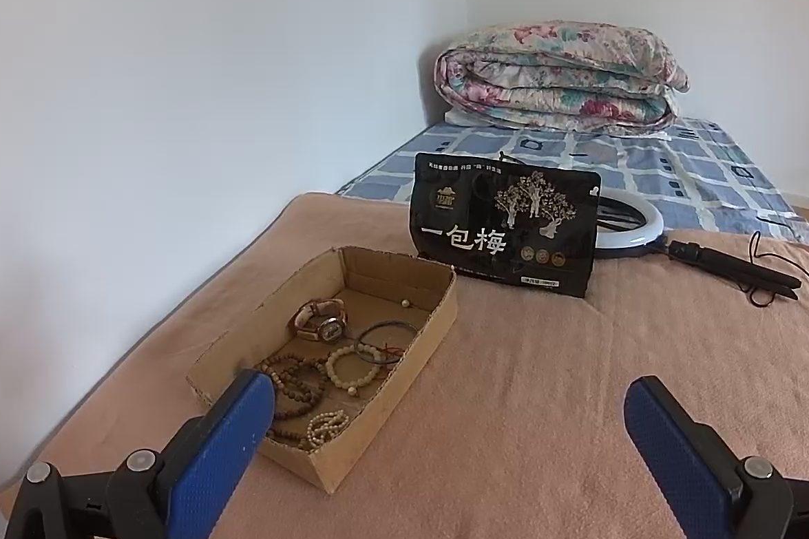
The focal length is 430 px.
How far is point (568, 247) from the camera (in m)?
0.48
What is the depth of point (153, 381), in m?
0.39
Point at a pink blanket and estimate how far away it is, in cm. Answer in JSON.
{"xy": [501, 524], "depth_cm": 26.5}
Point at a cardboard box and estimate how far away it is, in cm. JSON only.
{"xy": [371, 281], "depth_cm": 51.3}
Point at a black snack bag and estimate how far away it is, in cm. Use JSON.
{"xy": [509, 222], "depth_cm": 51.0}
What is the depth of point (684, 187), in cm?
81.8
